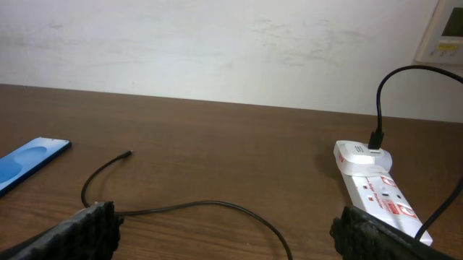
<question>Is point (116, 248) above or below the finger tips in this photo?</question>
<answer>Below</answer>
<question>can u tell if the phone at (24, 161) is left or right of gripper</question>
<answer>Left</answer>
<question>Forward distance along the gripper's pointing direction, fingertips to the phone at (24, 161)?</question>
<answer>24.6 cm</answer>
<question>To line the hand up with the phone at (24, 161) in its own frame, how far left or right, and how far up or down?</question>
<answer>33.2 cm to the left; 13.2 cm down</answer>
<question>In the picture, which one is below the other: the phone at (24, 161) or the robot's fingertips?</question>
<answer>The robot's fingertips</answer>
